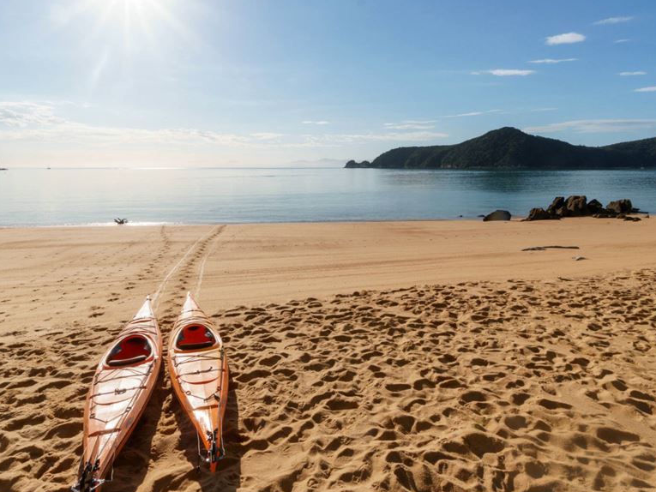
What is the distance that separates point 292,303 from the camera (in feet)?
30.5

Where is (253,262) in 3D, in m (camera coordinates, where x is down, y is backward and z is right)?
(0.58, -14.32, -2.61)

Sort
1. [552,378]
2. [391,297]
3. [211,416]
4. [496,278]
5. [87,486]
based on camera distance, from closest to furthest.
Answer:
[87,486] → [211,416] → [552,378] → [391,297] → [496,278]

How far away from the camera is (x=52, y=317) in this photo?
8.48 meters

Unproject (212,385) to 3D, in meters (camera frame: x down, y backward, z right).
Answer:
(1.76, -5.17, -1.47)

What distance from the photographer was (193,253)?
52.6ft

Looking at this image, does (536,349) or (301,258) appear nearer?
(536,349)

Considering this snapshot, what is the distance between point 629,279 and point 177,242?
16.6 metres

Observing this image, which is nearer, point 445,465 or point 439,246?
point 445,465

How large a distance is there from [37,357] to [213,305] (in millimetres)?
3626

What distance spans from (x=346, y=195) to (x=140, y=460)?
192ft

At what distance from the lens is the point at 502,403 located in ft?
17.1

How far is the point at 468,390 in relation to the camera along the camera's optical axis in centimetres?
551

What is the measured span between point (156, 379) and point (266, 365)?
5.21ft

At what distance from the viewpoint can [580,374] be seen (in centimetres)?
594

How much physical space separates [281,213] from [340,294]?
29.2 meters

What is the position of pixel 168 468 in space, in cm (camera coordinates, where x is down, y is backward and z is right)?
(226, -413, -163)

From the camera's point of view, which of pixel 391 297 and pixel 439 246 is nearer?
pixel 391 297

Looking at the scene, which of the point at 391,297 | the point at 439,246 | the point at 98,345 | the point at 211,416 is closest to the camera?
the point at 211,416

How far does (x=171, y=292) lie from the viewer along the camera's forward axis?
34.5ft

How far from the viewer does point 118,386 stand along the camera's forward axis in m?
5.18

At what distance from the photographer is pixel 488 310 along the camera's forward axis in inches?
341

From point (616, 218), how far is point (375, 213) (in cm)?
1807
